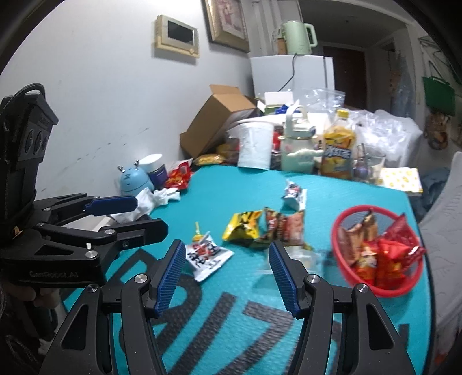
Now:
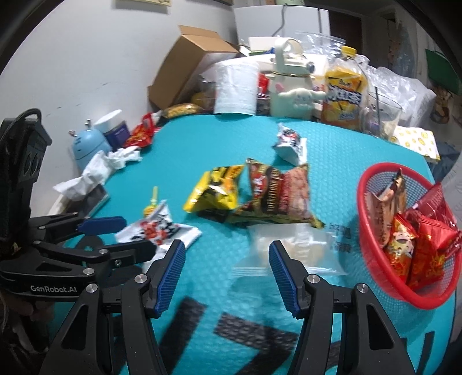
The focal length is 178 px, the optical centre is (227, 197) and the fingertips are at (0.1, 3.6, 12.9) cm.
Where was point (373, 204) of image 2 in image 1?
[344, 234]
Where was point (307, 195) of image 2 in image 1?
[302, 230]
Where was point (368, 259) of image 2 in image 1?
[341, 270]
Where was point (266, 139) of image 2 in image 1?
[277, 190]
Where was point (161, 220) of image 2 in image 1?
[208, 244]
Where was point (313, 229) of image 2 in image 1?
[303, 250]
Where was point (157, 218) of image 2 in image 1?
[205, 242]
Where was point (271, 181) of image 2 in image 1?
[279, 222]
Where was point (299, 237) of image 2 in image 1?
[294, 253]
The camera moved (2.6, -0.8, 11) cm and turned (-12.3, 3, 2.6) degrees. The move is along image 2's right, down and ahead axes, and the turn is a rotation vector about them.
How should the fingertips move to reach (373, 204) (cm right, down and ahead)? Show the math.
Match in image 1: (344, 234)
Lens distortion: too large to triangulate
Depth by eye ~ 12.6 cm
Right of the camera ~ 13.9 cm
Down from the camera ~ 0.7 cm
Offset = (right, down, depth) - fingertips = (13.9, 0.7, 12.6) - (0.1, 3.6, 12.9) = (13.8, -2.9, -0.3) cm
Between the fingers? no
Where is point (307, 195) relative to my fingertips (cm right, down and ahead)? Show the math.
Match in image 1: (302, 230)
Lens distortion: too large to triangulate
Depth by eye ~ 16.9 cm
Right of the camera ~ 8.3 cm
Down from the camera ~ -0.2 cm
Offset = (right, down, depth) - fingertips = (8.3, -0.2, 16.9) - (0.1, 3.6, 12.9) = (8.2, -3.8, 4.0) cm
Between the fingers? no
